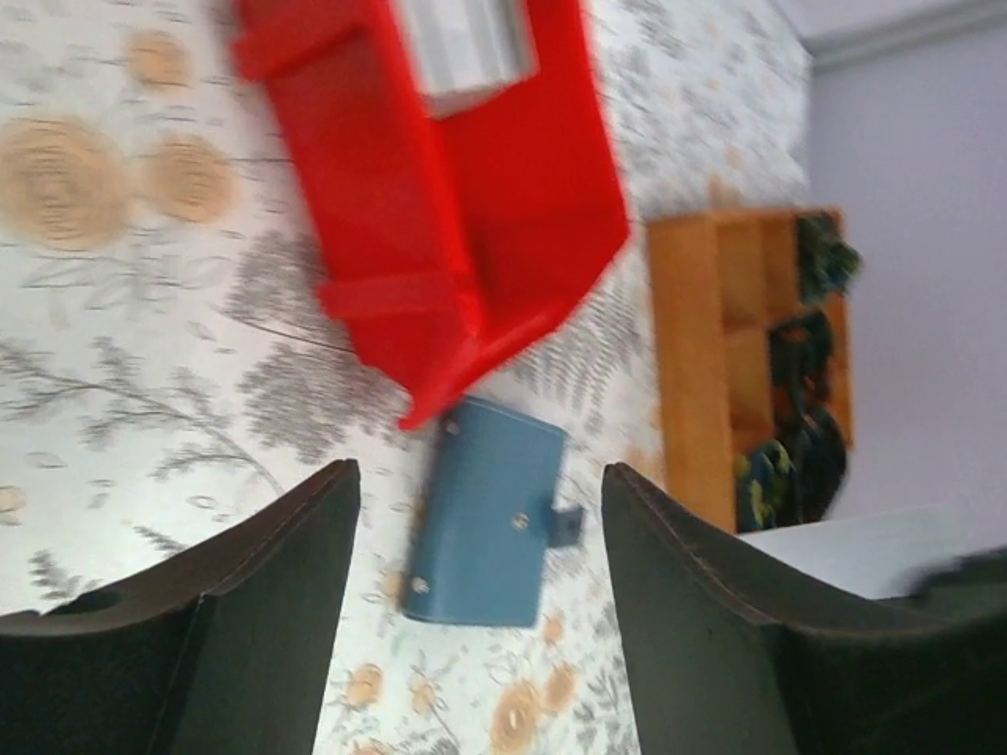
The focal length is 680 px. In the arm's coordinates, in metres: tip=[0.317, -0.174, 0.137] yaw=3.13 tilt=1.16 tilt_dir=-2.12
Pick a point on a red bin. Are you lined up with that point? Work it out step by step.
Red bin: at (444, 247)
Where the gripper would land if lowered vertically: (199, 447)
Error right in the image ≈ 0.040 m
Error up in the image ≈ 0.064 m
Image right, in the arm's axes = (cos(yaw), sin(yaw)) = (cos(3.13), sin(3.13)) = (-1.000, 0.012)
Image up, in the arm's axes = (-sin(yaw), cos(yaw)) = (-0.012, -1.000)
Move = error right × image right + error up × image up = 0.040 × (-1.000, 0.012) + 0.064 × (-0.012, -1.000) = (-0.041, -0.064) m
Target = tip + move = (0.317, -0.174) + (-0.041, -0.064) = (0.276, -0.238) m
Distance to move = √((-0.041)² + (-0.064)²) = 0.076 m
Lined up (within 0.02 m)? 0.076 ≥ 0.02, so no
